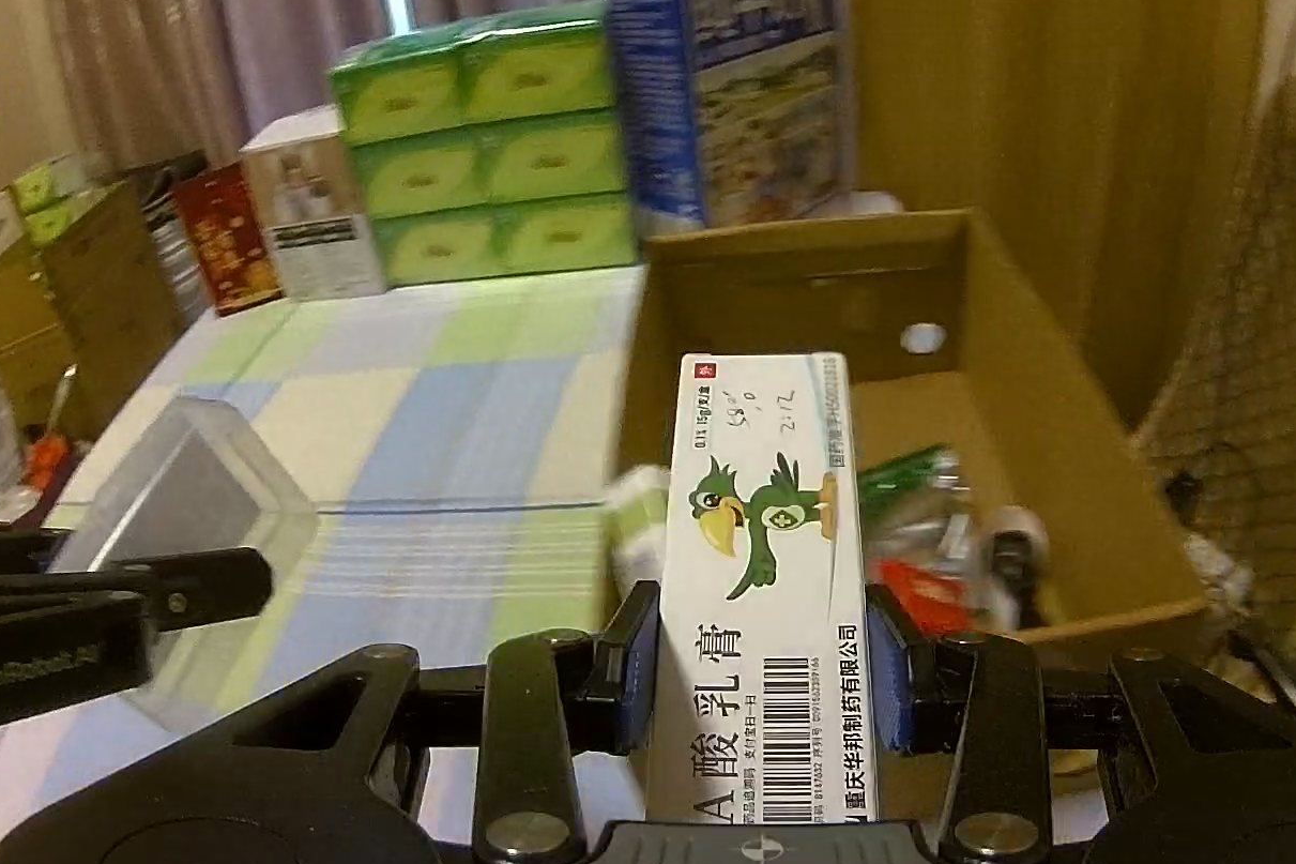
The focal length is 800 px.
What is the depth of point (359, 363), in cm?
66.8
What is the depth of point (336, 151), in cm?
67.0
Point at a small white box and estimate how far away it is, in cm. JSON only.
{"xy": [760, 736], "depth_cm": 11.9}
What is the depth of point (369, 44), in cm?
65.1
